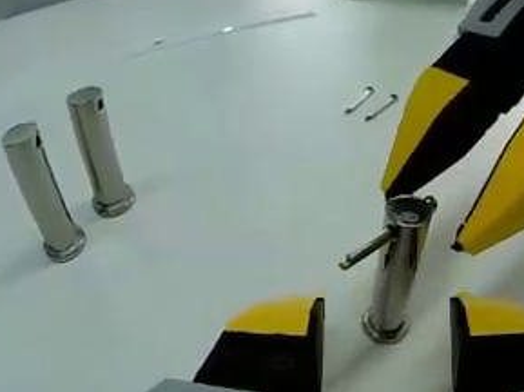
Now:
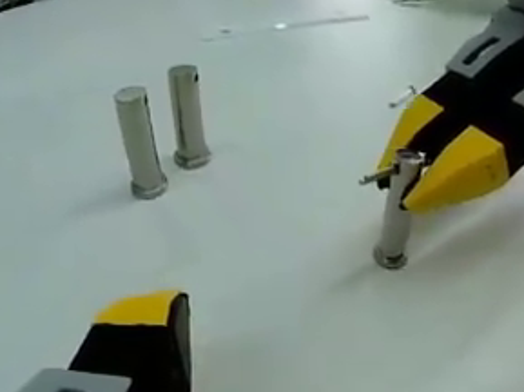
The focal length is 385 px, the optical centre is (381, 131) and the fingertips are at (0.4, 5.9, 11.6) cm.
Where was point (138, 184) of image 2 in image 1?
[49, 243]
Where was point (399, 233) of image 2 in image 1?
[383, 295]
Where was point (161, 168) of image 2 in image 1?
[74, 220]
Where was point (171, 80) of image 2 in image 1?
[71, 110]
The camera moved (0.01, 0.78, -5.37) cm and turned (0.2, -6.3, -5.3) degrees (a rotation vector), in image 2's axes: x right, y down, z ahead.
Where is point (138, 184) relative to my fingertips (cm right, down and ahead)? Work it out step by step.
Same point in image 1: (49, 243)
Lens distortion: too large to triangulate
Depth by eye ~ 19.5 cm
Right of the camera ~ -14.5 cm
Down from the camera ~ 3.2 cm
From the fingertips = (right, down, depth) - fingertips = (-14.5, 3.2, 19.5) - (0.4, 5.9, 11.6) = (-14.9, -2.7, 7.9) cm
Would closing now pinch that exact spot? no
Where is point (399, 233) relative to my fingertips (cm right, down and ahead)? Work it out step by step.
Same point in image 1: (383, 295)
Lens distortion: too large to triangulate
Depth by eye ~ 17.9 cm
Right of the camera ~ 0.9 cm
Down from the camera ~ 4.9 cm
From the fingertips = (right, down, depth) - fingertips = (0.9, 4.9, 17.9) - (0.4, 5.9, 11.6) = (0.5, -1.0, 6.3) cm
Would closing now pinch that exact spot? no
